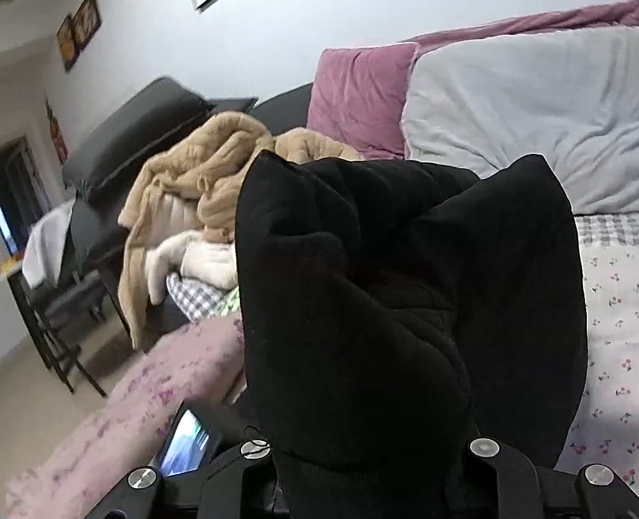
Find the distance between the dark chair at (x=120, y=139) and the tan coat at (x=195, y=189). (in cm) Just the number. 41.3
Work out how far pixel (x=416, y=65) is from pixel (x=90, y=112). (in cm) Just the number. 249.1
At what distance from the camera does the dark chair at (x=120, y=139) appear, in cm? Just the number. 119.4
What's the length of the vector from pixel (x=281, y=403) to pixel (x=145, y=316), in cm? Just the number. 123.4
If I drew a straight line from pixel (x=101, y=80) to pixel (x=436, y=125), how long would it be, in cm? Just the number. 236.0
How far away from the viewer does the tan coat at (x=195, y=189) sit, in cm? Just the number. 111.6
